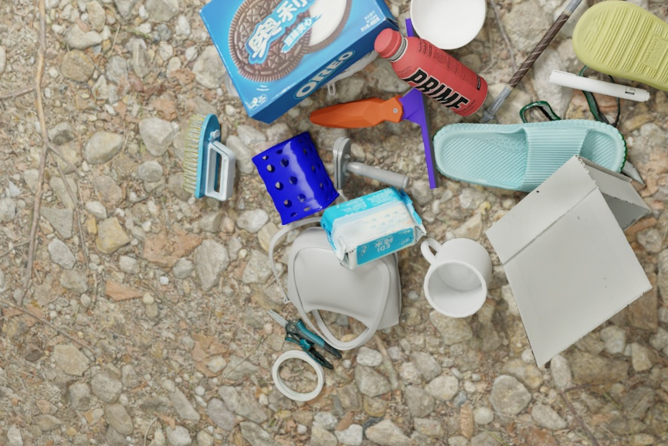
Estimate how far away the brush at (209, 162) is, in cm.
113.2
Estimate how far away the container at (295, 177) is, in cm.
109.1
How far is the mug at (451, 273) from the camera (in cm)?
106.4
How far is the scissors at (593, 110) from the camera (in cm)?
99.0
